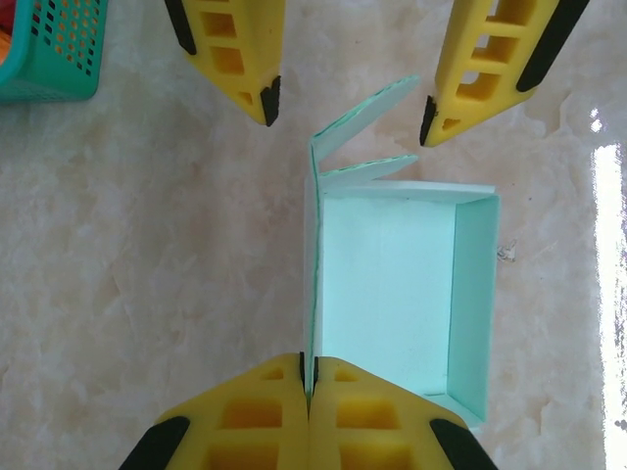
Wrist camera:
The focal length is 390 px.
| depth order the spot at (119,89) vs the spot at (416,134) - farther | The spot at (119,89). |
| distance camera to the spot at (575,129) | 26.5 cm. |
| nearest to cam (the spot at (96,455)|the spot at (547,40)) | The spot at (547,40). |
